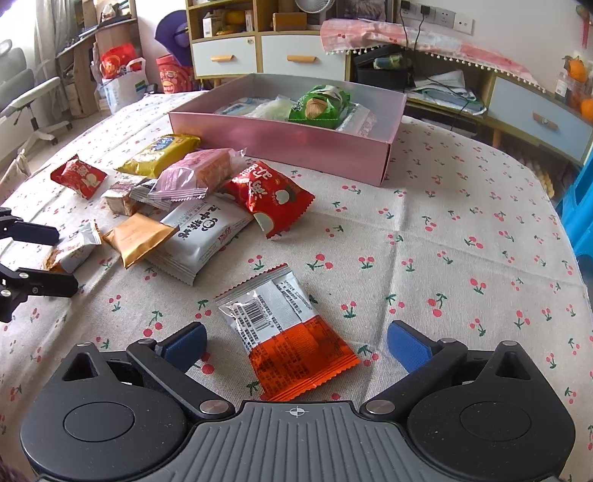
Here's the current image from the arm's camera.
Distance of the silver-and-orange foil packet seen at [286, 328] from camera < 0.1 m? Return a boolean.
false
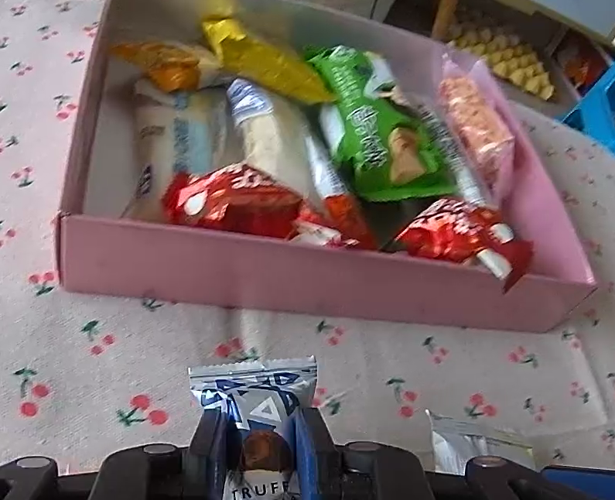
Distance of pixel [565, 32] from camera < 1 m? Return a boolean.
false
